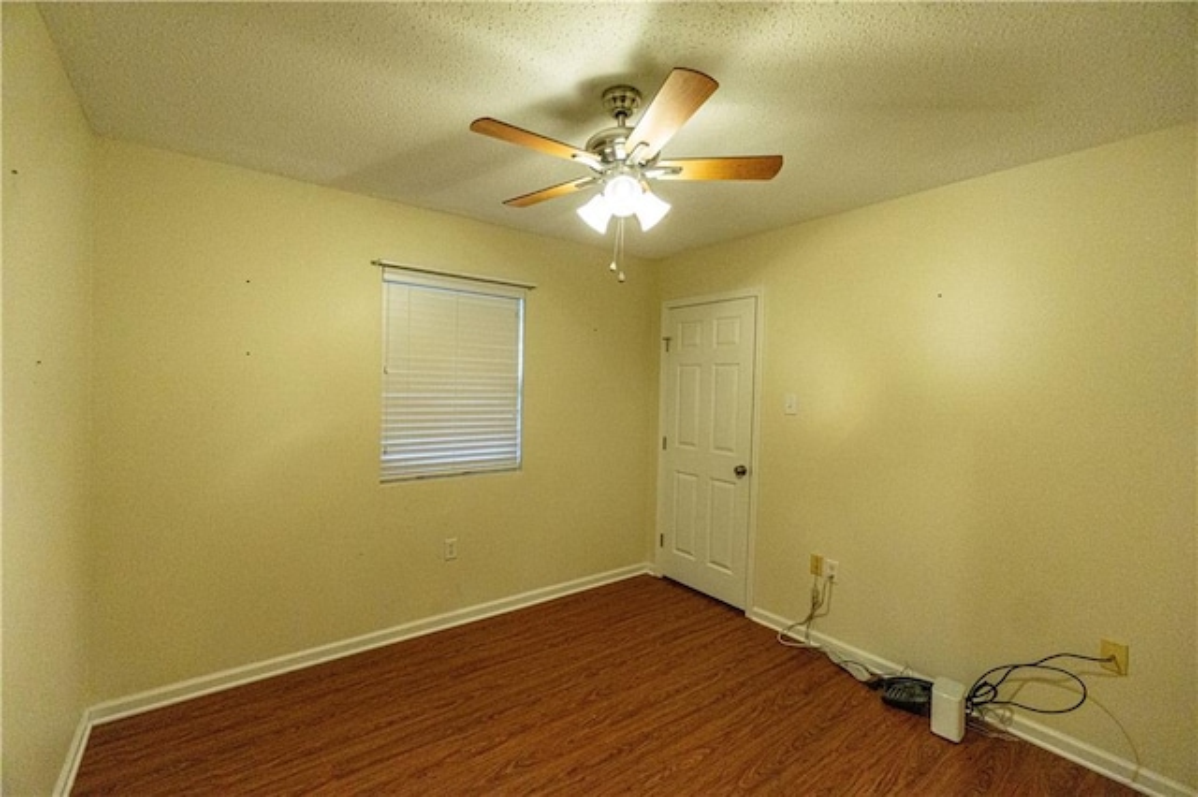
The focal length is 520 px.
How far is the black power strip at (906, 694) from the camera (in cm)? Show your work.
Edge pixels: (880, 695), (932, 695)
Real size ≈ 23.2 cm
Size in the image = 932 − 880 = 52 px
Depth = focal length × real size ÷ size in the image = 520 × 23.2 ÷ 52 = 232.0 cm
